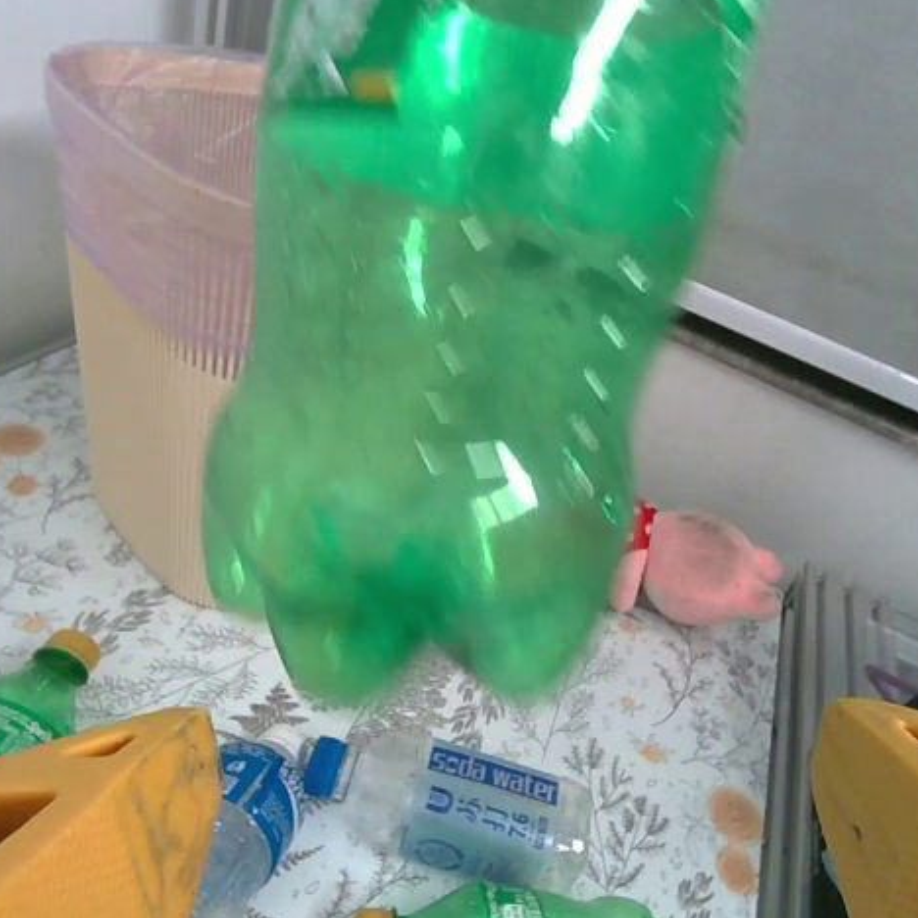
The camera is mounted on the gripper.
<question>Exchanging the small blue cap near (326, 758) with the green bottle near (18, 711), does the green bottle near (18, 711) travel toward the image's right or left side?</question>
<answer>right</answer>
<question>If a person described the small blue cap near (326, 758) as being to the left of the green bottle near (18, 711) here, did they make an error?</question>
<answer>yes</answer>
